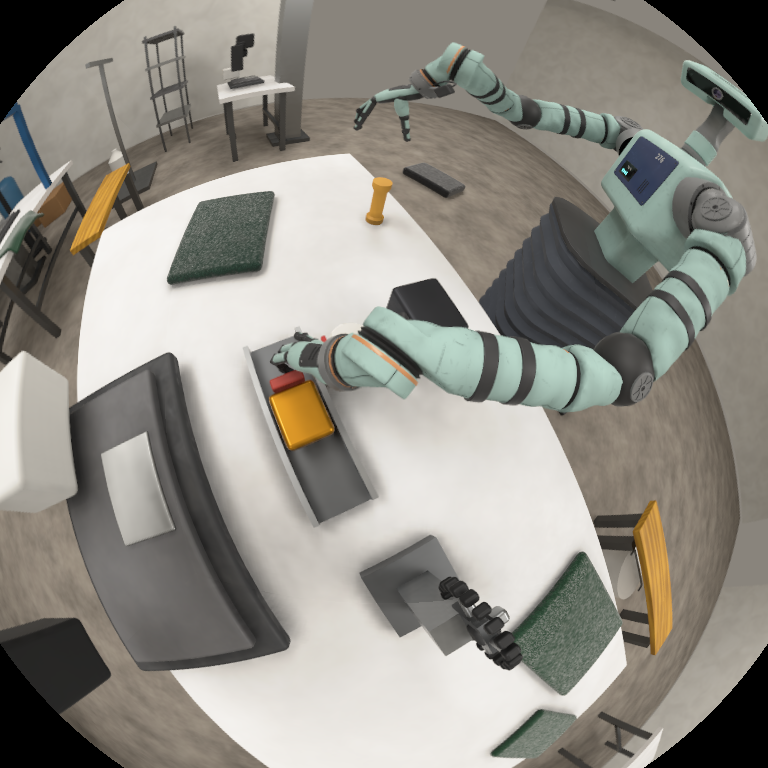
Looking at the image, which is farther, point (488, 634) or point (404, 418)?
point (404, 418)

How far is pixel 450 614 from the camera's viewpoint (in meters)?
0.237

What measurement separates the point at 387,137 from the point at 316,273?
3547 millimetres

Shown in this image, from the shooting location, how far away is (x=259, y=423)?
1.476ft

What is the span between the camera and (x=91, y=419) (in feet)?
0.976

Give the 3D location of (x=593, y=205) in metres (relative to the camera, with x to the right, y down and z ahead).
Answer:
(4.042, -3.444, 3.525)

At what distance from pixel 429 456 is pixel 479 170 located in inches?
147.02

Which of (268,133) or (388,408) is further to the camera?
(268,133)

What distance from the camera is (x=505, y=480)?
0.497 metres

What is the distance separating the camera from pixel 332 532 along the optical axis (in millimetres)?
410

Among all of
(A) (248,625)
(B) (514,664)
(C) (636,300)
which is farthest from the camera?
(C) (636,300)

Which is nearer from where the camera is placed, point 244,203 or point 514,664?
point 514,664

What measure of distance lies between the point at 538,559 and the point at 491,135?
21.376 ft

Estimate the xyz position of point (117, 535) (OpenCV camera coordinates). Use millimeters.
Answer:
(-423, 241, 250)

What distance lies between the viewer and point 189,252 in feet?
1.682

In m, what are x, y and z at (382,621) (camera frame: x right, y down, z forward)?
(-0.003, 0.413, 0.363)

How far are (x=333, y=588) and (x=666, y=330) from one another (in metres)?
0.594

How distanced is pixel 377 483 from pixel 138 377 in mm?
458

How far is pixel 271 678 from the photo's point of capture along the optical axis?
27.3 centimetres

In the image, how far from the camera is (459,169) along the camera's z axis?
2.534 meters

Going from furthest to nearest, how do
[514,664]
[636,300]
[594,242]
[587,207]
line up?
[587,207]
[594,242]
[636,300]
[514,664]

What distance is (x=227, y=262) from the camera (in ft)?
1.704

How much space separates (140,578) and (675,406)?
4.190m
